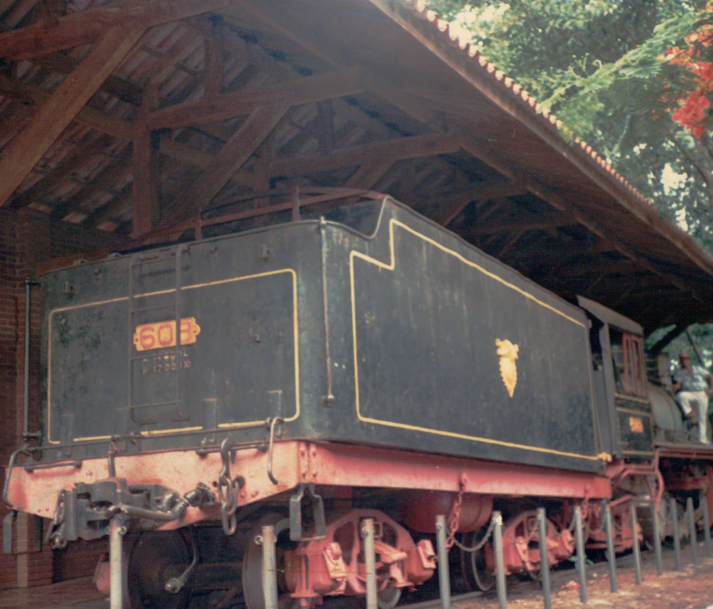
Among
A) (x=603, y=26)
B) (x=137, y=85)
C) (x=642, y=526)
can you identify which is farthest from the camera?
(x=603, y=26)

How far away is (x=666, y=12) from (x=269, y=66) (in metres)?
11.4

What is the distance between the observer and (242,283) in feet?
18.2

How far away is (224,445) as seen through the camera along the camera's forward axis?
4.96 m

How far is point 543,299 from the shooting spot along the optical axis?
870 cm

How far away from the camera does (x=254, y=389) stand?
538 centimetres

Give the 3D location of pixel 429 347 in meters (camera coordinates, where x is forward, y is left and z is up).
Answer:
(6.31, -0.50, -0.30)

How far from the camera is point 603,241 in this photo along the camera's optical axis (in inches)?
447

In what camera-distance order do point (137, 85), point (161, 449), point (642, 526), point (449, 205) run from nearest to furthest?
point (161, 449), point (137, 85), point (449, 205), point (642, 526)

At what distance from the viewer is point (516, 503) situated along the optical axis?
8.70 m

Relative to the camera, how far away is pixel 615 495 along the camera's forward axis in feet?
35.6

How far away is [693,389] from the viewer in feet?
45.0

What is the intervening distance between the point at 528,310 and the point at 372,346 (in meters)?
3.05

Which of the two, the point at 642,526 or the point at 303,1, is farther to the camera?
the point at 642,526

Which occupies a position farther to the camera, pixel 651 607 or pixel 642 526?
pixel 642 526

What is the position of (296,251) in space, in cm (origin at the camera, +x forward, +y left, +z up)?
(537, 35, 31)

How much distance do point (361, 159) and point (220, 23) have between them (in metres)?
1.82

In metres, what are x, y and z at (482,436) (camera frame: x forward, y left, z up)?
(6.86, -0.95, -0.99)

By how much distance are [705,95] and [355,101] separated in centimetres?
323

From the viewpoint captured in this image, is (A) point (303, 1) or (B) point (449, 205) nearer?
(A) point (303, 1)

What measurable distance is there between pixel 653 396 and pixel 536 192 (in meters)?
4.73

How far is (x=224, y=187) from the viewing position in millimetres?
9508

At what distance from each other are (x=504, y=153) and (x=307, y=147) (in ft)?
8.06
